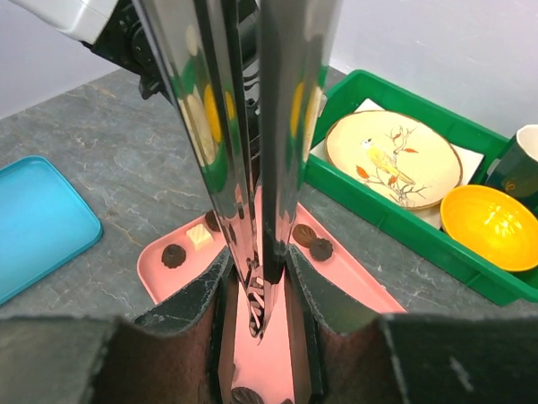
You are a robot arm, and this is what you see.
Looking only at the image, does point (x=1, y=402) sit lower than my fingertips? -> Yes
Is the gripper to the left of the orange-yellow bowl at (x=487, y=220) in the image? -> Yes
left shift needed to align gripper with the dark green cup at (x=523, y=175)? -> No
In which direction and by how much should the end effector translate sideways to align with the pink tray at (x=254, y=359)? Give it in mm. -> Left 10 millimetres
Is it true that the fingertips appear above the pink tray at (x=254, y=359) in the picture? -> Yes
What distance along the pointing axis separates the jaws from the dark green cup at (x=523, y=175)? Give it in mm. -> Roughly 223 millimetres
